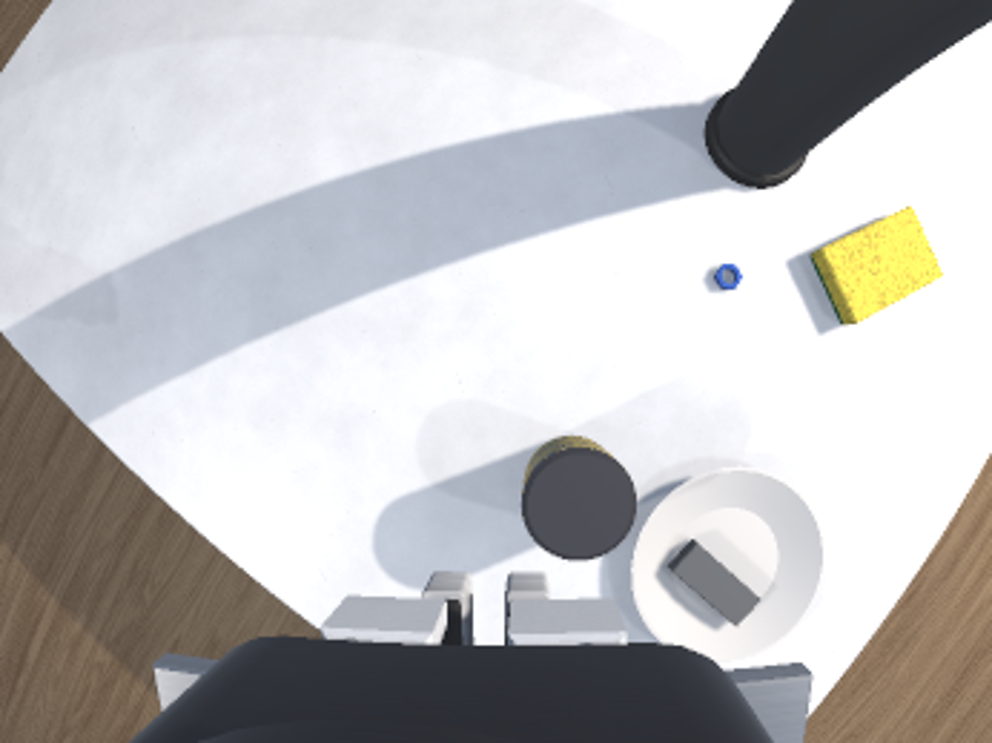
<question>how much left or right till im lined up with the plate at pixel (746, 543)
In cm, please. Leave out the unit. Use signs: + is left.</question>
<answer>-18.4</answer>
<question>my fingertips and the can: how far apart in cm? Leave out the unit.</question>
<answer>27.7</answer>
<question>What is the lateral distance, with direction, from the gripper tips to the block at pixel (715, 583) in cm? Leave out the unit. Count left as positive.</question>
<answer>-15.2</answer>
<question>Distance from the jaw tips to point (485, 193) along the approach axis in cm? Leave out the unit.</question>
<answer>38.6</answer>
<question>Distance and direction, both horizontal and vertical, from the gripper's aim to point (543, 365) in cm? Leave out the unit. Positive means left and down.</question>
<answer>-1.7, -6.5</answer>
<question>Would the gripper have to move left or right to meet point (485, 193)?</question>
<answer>left</answer>
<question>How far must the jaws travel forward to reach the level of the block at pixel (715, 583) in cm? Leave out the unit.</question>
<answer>35.7</answer>
